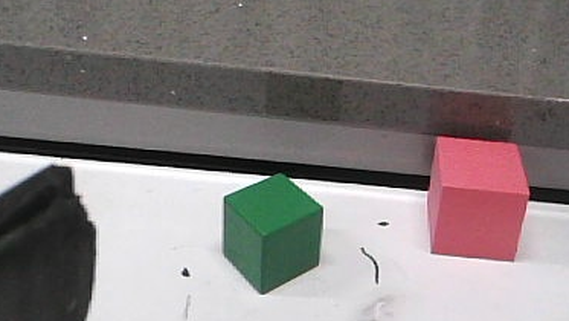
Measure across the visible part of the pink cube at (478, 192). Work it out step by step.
Actual size ≈ 8.1 cm
Opposite edges: (472, 255), (483, 141)
Apparent size = sqrt((483 - 472)^2 + (255 - 141)^2) = 115 px
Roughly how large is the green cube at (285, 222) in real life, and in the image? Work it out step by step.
Actual size ≈ 7.2 cm
Opposite edges: (226, 254), (319, 205)
Apparent size = sqrt((319 - 226)^2 + (254 - 205)^2) = 105 px
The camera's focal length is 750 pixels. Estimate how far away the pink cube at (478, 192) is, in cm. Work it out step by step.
Distance = focal length * actual size / apparent size = 750 * 8.1 / 115 = 52.8 cm
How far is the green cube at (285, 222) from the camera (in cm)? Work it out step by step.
Distance = focal length * actual size / apparent size = 750 * 7.2 / 105 = 51.4 cm
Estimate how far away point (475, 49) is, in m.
0.61
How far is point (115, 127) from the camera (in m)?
0.58
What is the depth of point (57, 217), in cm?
8.8
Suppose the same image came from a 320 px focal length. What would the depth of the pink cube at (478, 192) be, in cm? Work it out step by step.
Distance = focal length * actual size / apparent size = 320 * 8.1 / 115 = 22.5 cm
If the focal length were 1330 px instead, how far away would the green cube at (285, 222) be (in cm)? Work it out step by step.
Distance = focal length * actual size / apparent size = 1330 * 7.2 / 105 = 91.2 cm
